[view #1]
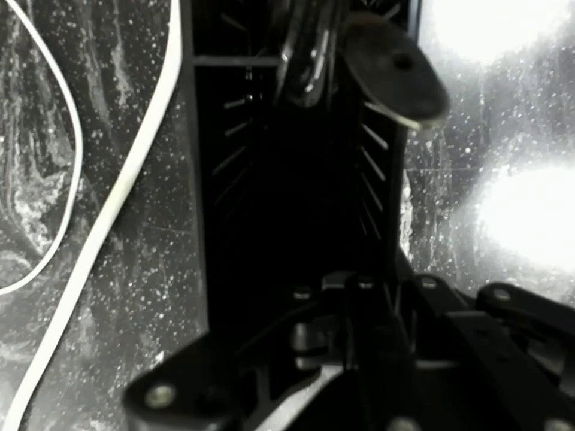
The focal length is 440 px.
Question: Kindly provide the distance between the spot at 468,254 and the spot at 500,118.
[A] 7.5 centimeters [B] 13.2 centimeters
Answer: [A] 7.5 centimeters

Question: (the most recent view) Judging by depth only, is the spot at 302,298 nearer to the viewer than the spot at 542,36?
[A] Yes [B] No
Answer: [A] Yes

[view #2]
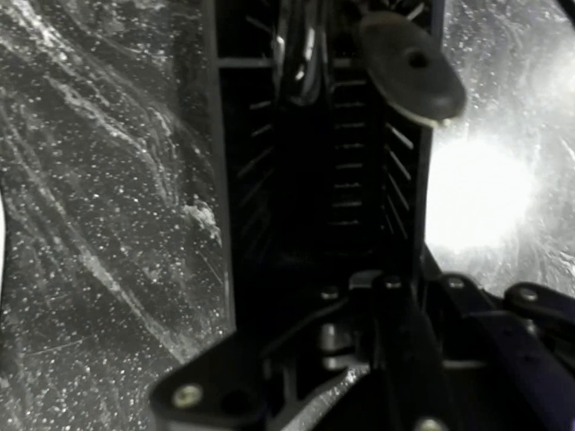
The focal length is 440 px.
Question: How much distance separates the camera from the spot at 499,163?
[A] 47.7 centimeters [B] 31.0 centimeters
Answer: [B] 31.0 centimeters

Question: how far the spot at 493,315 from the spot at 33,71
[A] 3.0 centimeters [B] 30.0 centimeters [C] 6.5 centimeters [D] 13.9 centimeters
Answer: [B] 30.0 centimeters

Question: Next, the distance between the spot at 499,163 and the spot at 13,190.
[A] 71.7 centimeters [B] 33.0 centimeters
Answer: [B] 33.0 centimeters

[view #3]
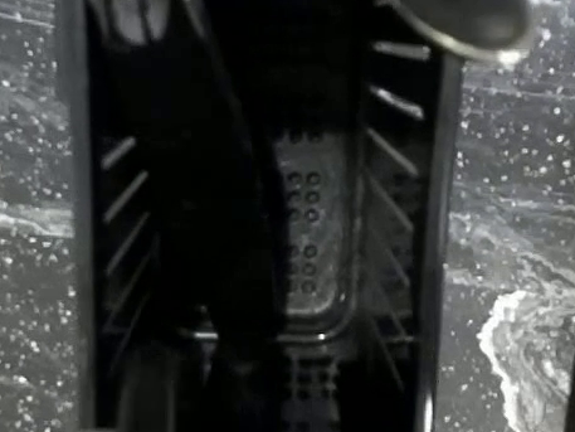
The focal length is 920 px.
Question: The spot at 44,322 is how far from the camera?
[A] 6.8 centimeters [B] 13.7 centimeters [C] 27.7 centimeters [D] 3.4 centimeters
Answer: [C] 27.7 centimeters

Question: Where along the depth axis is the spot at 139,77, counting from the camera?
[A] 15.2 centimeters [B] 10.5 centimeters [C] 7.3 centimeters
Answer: [A] 15.2 centimeters

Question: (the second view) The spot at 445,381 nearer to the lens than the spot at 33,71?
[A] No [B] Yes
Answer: [B] Yes

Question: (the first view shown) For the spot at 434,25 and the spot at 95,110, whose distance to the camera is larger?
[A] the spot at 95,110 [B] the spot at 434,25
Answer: [A] the spot at 95,110

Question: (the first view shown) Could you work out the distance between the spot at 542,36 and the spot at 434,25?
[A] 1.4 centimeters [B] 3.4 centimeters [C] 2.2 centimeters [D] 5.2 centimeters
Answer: [D] 5.2 centimeters

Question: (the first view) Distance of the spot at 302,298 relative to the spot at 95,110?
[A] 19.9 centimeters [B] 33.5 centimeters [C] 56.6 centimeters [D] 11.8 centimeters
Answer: [A] 19.9 centimeters

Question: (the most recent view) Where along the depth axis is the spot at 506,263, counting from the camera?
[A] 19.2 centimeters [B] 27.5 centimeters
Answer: [B] 27.5 centimeters

